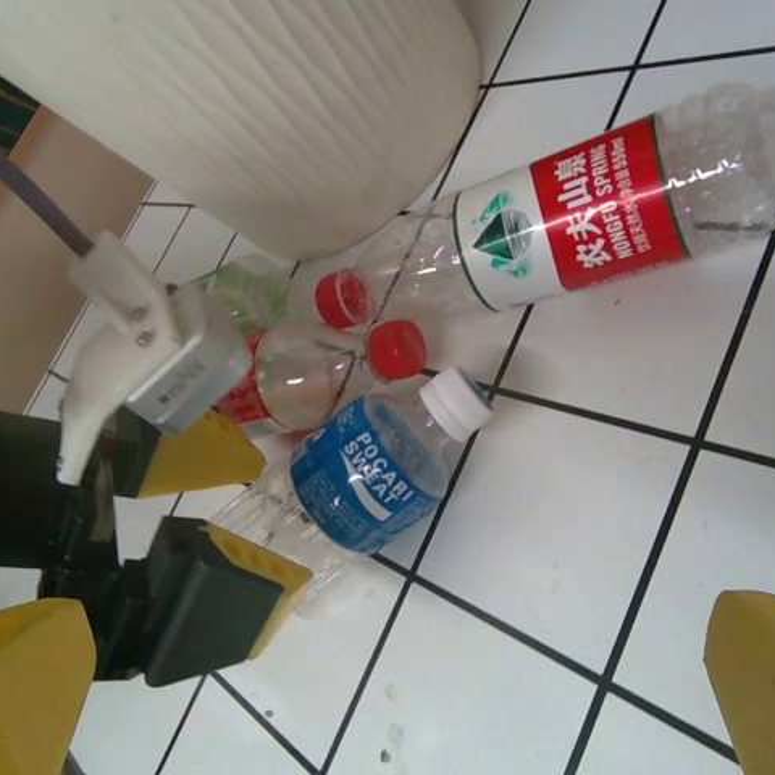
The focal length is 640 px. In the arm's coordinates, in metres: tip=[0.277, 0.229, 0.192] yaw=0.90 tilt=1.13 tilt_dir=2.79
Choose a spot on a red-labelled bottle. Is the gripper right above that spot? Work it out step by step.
Red-labelled bottle: at (594, 201)
Going straight down, the gripper lands at: (691, 719)
Error right in the picture ~ 0.024 m (measured parallel to the ground, though from here the point appears left of the landing spot)
Error up in the picture ~ 0.182 m
Picture right, in the arm's axes = (cos(yaw), sin(yaw)) = (cos(0.90), sin(0.90)) = (0.622, 0.783)
Picture up, in the arm's axes = (-sin(yaw), cos(yaw)) = (-0.783, 0.622)
Move = error right * picture right + error up * picture up = 0.024 * (0.622, 0.783) + 0.182 * (-0.783, 0.622) = (-0.128, 0.132) m
Target = tip + move = (0.277, 0.229) + (-0.128, 0.132) = (0.149, 0.361) m
Length of the move = sqrt((-0.128)**2 + 0.132**2) = 0.184 m
Lined up (within 0.02 m)? 0.184 >= 0.02, so no
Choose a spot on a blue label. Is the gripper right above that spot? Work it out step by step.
Blue label: at (370, 469)
Going straight down, the gripper lands at: (691, 719)
Error right in the picture ~ -0.091 m
Error up in the picture ~ 0.097 m
Picture right, in the arm's axes = (cos(yaw), sin(yaw)) = (cos(0.90), sin(0.90)) = (0.622, 0.783)
Picture up, in the arm's axes = (-sin(yaw), cos(yaw)) = (-0.783, 0.622)
Move = error right * picture right + error up * picture up = -0.091 * (0.622, 0.783) + 0.097 * (-0.783, 0.622) = (-0.133, -0.011) m
Target = tip + move = (0.277, 0.229) + (-0.133, -0.011) = (0.144, 0.218) m
Length of the move = sqrt((-0.133)**2 + (-0.011)**2) = 0.133 m
Lined up (within 0.02 m)? 0.133 >= 0.02, so no
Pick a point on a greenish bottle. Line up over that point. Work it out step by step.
Greenish bottle: at (251, 289)
Going straight down, the gripper lands at: (691, 719)
Error right in the picture ~ -0.189 m
Error up in the picture ~ 0.253 m
Picture right, in the arm's axes = (cos(yaw), sin(yaw)) = (cos(0.90), sin(0.90)) = (0.622, 0.783)
Picture up, in the arm's axes = (-sin(yaw), cos(yaw)) = (-0.783, 0.622)
Move = error right * picture right + error up * picture up = -0.189 * (0.622, 0.783) + 0.253 * (-0.783, 0.622) = (-0.316, 0.009) m
Target = tip + move = (0.277, 0.229) + (-0.316, 0.009) = (-0.039, 0.238) m
Length of the move = sqrt((-0.316)**2 + 0.009**2) = 0.316 m
Already lined up (within 0.02 m)? 0.316 >= 0.02, so no
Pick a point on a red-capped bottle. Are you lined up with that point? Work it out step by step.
Red-capped bottle: at (291, 365)
Going straight down, the gripper lands at: (691, 719)
Error right in the picture ~ -0.153 m
Error up in the picture ~ 0.181 m
Picture right, in the arm's axes = (cos(yaw), sin(yaw)) = (cos(0.90), sin(0.90)) = (0.622, 0.783)
Picture up, in the arm's axes = (-sin(yaw), cos(yaw)) = (-0.783, 0.622)
Move = error right * picture right + error up * picture up = -0.153 * (0.622, 0.783) + 0.181 * (-0.783, 0.622) = (-0.237, -0.007) m
Target = tip + move = (0.277, 0.229) + (-0.237, -0.007) = (0.040, 0.222) m
Length of the move = sqrt((-0.237)**2 + (-0.007)**2) = 0.237 m
Lined up (within 0.02 m)? 0.237 >= 0.02, so no
